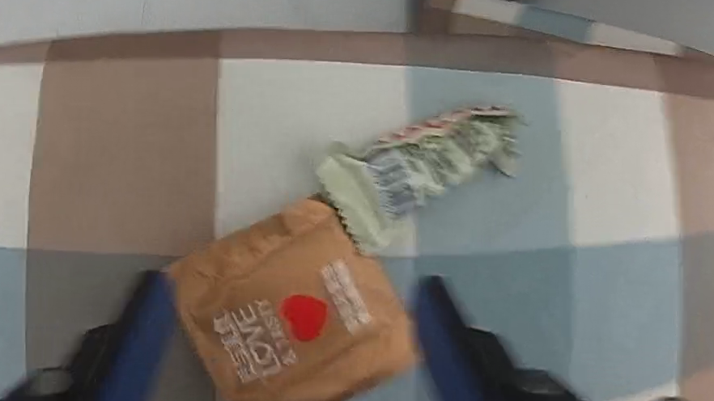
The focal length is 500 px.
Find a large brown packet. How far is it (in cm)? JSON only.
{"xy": [295, 322], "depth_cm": 14.4}
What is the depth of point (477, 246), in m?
0.16
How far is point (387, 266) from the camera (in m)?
0.15
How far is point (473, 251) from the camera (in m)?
0.16
